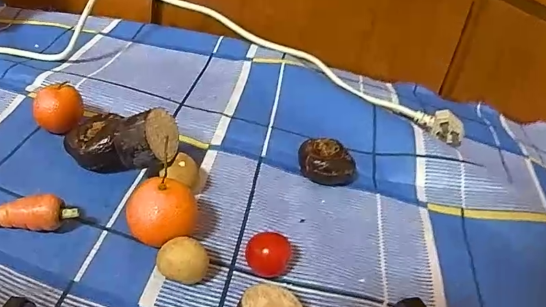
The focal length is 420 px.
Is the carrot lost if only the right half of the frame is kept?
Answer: Yes.
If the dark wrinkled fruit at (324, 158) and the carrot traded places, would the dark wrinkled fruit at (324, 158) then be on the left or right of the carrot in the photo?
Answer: Left.
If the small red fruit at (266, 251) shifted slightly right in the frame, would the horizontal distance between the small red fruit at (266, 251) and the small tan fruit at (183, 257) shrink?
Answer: No.
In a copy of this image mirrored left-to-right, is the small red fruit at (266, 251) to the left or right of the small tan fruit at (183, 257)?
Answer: Left.
